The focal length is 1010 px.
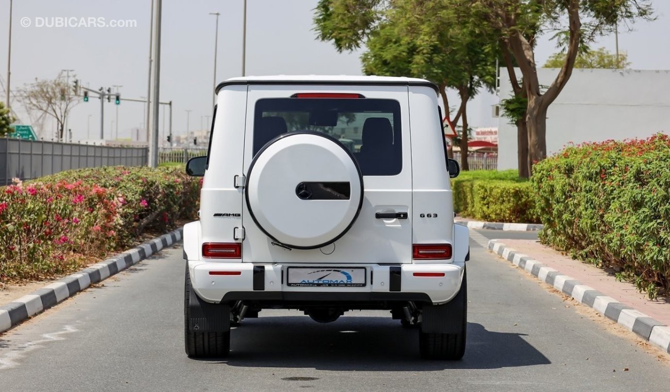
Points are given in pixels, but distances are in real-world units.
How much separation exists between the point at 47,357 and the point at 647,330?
4.87 meters

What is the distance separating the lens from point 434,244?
6816mm

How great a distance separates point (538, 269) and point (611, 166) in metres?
1.93

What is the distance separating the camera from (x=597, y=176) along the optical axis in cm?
1305

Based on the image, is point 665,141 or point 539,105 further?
point 539,105

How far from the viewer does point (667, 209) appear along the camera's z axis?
9328mm

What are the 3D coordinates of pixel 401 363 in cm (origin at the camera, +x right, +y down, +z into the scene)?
(48, 120, 723)

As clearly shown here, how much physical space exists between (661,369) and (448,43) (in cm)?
3158

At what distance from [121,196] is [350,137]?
868cm

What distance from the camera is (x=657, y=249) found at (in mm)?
9508

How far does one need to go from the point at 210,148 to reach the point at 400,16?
1003 inches

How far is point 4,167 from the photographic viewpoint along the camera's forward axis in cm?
3469

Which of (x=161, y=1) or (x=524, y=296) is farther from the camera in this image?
(x=161, y=1)

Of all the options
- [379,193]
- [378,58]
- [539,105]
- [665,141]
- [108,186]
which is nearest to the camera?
[379,193]

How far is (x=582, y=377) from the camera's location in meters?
6.84

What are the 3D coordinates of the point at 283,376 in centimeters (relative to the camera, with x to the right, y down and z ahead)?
(-34, 119, 666)

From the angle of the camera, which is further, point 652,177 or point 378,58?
point 378,58

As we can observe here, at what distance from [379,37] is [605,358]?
3360 cm

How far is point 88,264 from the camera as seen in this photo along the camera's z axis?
13.0 meters

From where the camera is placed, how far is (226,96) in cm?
688

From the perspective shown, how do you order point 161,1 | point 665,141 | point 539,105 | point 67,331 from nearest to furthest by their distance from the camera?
point 67,331 < point 665,141 < point 161,1 < point 539,105

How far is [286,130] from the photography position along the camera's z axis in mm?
6887

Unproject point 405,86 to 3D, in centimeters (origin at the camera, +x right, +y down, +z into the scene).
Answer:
(48, -75, 695)
